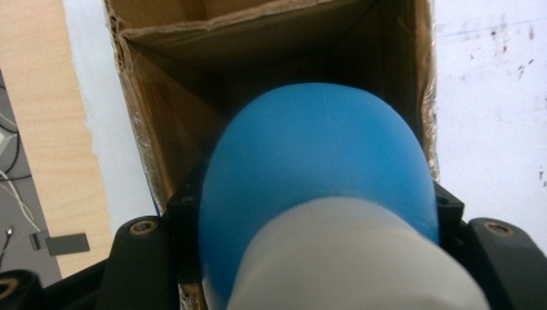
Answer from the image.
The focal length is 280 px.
Operator: Can you estimate how far the blue bottle @ (316, 168) is from the spot at (413, 36)? Round it. Spell it out.
Robot: six centimetres
Operator: Could you estimate how far the blue bottle @ (316, 168) is from the camera? Round it. Spell it out.
Robot: eight centimetres
Operator: Check whether the distance from the camera to the spot at (413, 36) is below 5.4 centimetres.
Robot: no
Operator: Work out whether the spot at (222, 240) or the spot at (59, 109) is the more distant one.
Robot: the spot at (59, 109)
Operator: For this image, determine the depth of the spot at (70, 123). Round it. Spell it out.
Robot: twenty-eight centimetres
